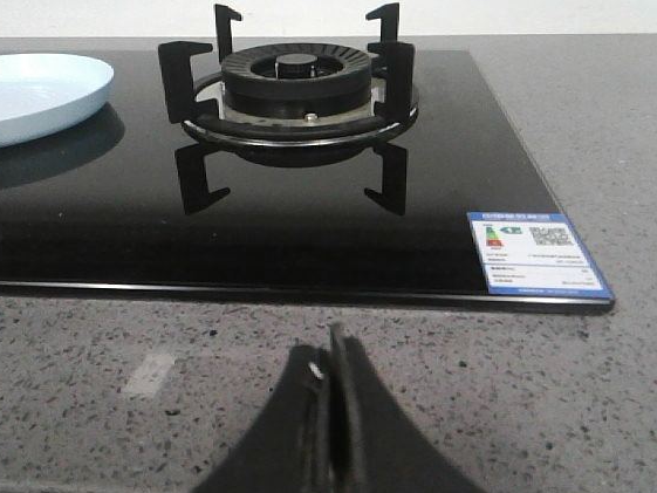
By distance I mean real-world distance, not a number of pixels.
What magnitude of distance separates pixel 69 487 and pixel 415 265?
151 millimetres

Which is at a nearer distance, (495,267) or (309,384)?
(309,384)

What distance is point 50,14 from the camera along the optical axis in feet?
2.228

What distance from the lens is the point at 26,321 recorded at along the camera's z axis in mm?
228

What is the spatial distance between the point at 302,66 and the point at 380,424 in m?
0.369

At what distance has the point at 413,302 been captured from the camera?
233 mm

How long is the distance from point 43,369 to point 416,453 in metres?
0.175

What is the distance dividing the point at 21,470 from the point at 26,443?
10 mm

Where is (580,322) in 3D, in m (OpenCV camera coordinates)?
(0.097, 0.029, 0.226)

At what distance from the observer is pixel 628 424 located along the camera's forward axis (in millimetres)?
185

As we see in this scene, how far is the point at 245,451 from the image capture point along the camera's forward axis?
0.237 ft

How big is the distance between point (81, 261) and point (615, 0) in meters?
0.645

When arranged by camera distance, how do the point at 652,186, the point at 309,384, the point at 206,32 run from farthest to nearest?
1. the point at 206,32
2. the point at 652,186
3. the point at 309,384

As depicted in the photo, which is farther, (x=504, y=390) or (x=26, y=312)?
(x=26, y=312)

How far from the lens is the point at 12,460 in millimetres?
173

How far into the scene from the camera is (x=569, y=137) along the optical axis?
39.3 cm

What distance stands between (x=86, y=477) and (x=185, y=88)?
0.848ft

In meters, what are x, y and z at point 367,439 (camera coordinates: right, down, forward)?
(0.005, 0.024, 0.073)

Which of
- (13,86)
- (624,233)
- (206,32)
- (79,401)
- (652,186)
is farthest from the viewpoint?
(206,32)

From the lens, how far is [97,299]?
239 millimetres

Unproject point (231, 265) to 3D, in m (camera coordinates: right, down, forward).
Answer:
(-0.042, 0.008, 0.251)

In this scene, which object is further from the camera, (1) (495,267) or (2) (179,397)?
(1) (495,267)

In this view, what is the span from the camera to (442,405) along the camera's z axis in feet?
0.625
